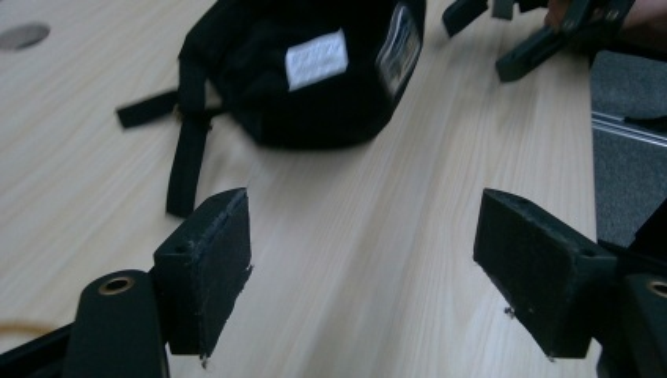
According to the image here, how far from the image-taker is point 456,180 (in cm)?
23.5

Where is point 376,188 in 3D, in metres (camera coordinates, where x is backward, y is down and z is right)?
(-0.230, -0.001, 0.029)

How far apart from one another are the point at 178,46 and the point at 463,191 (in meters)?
0.285

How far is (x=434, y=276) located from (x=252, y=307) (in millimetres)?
104

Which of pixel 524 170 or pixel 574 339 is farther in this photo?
pixel 524 170

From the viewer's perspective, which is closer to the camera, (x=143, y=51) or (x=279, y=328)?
(x=279, y=328)

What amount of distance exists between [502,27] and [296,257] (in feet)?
1.034

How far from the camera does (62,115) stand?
266 millimetres

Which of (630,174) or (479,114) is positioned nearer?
(479,114)

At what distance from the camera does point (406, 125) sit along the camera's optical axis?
0.264m

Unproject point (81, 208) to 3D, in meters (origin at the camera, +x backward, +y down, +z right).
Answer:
(-0.219, 0.012, -0.163)

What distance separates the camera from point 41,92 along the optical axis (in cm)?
28.2

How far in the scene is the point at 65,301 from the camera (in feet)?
0.609

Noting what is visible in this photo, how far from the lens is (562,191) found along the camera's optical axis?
0.756ft

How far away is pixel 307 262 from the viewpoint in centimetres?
20.0

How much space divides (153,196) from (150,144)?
0.048m

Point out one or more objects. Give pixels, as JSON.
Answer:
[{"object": "cap", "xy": [307, 71]}]

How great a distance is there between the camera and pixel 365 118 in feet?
0.717
